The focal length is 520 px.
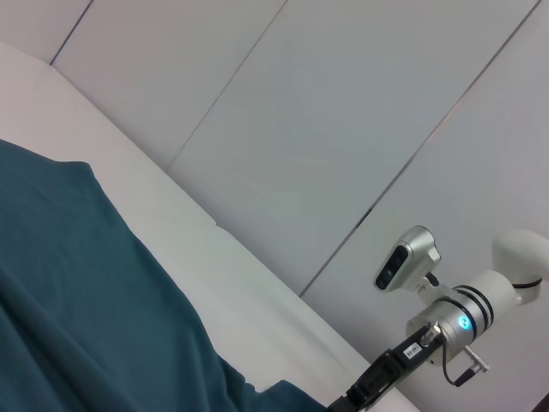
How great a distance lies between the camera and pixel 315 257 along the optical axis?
952 millimetres

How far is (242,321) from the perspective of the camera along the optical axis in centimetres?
66.8

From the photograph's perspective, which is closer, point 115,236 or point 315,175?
point 115,236

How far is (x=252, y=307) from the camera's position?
28.90 inches

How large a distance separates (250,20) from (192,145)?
0.27 metres

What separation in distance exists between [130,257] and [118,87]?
0.63m

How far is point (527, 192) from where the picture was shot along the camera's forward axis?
2.725 feet

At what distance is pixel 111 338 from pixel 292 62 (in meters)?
0.69

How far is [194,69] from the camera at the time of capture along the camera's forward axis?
3.456ft

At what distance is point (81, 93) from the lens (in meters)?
1.14

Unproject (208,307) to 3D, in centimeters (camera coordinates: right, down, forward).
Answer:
(-7.3, 12.0, 63.5)

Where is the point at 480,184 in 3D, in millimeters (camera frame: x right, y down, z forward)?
(344, -40, 856)

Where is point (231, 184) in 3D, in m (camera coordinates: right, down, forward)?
(-0.074, -0.050, 1.020)

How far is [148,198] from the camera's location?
2.761 ft

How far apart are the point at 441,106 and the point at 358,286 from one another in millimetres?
338

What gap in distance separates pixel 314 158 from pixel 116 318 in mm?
571

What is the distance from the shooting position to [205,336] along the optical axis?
0.53 m

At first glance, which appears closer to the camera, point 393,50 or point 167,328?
point 167,328

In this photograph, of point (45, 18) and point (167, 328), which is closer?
point (167, 328)

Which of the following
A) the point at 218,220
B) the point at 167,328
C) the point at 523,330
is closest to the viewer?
the point at 167,328

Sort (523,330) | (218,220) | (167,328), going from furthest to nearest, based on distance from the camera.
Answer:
(218,220) → (523,330) → (167,328)

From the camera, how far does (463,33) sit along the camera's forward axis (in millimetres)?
872

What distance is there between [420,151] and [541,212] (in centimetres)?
20.8
